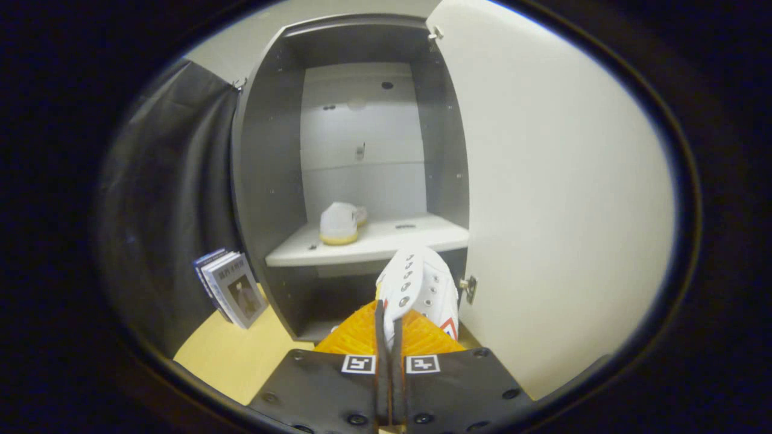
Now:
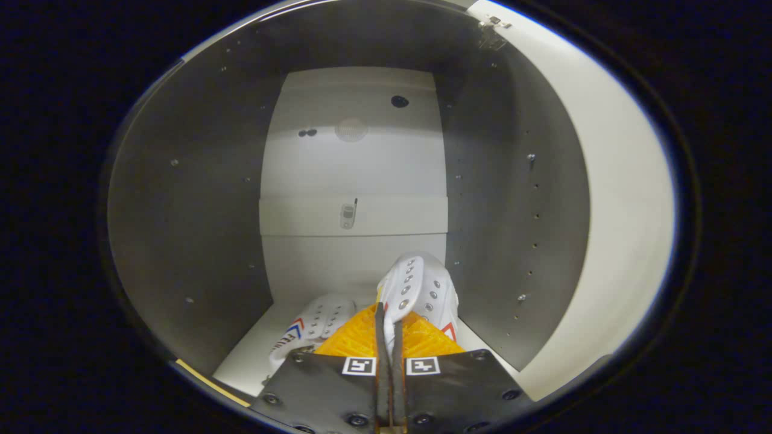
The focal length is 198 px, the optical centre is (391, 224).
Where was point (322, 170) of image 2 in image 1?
[341, 129]
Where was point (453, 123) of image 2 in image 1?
[421, 97]
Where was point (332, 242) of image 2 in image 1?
[350, 171]
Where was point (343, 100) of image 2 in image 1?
[349, 86]
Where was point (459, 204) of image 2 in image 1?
[427, 143]
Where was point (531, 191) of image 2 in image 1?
[453, 124]
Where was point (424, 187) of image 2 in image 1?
[406, 136]
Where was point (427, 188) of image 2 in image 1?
[408, 136]
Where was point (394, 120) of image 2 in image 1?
[384, 97]
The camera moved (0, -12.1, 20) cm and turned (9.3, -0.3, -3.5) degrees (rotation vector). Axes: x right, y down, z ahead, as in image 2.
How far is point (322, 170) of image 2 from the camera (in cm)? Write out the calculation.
In image 1: (341, 129)
Lens distortion: too large to triangulate
Depth ≈ 31.2 cm
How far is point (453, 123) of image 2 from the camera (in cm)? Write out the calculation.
In image 1: (421, 97)
Lens distortion: too large to triangulate
Depth ≈ 29.1 cm
